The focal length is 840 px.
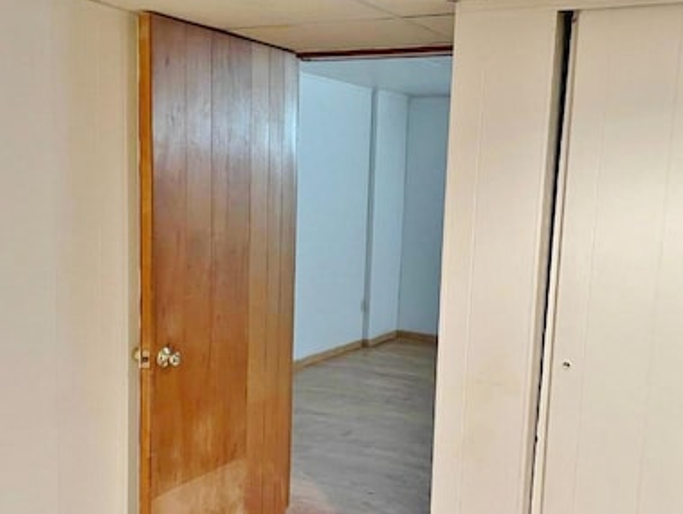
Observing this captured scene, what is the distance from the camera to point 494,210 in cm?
240

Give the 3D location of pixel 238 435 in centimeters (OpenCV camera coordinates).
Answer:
(-40, 70, 324)

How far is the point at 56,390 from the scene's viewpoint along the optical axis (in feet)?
8.33

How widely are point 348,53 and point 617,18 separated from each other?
1.31 metres

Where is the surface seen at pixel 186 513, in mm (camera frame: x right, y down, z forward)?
(-559, 923, 2969)

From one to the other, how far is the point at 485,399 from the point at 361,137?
475 cm

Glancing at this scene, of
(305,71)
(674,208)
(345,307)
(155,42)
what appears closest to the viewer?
(674,208)

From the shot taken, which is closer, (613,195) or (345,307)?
(613,195)

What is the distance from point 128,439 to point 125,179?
35.0 inches

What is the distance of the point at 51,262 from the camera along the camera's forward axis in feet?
8.16

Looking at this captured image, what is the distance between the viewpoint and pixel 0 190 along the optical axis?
2305mm

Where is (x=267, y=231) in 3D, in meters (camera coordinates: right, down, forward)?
(-0.29, -0.10, 3.32)

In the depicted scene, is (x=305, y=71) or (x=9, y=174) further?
(x=305, y=71)

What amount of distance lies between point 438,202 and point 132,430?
16.5 ft

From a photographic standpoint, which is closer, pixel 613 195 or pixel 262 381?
pixel 613 195

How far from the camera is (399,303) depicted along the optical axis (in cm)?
775

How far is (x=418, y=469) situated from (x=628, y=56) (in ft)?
8.60

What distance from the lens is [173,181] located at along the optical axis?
2.77 meters

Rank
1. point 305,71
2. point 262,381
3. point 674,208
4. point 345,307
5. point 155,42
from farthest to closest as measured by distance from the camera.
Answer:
point 345,307
point 305,71
point 262,381
point 155,42
point 674,208

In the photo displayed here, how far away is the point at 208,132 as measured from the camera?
2.92 m

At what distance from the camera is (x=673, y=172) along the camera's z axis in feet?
7.28

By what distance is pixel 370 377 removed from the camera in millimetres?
6220

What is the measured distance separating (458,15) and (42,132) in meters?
1.24
